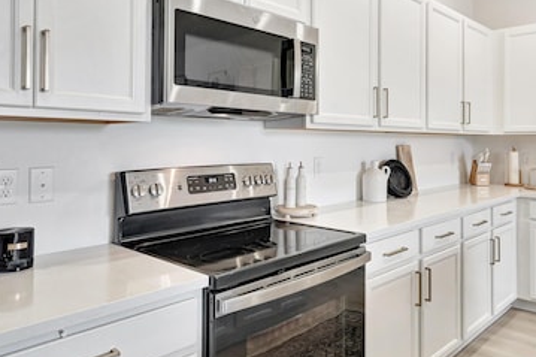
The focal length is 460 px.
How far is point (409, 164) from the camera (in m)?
3.234
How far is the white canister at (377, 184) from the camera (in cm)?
285.2
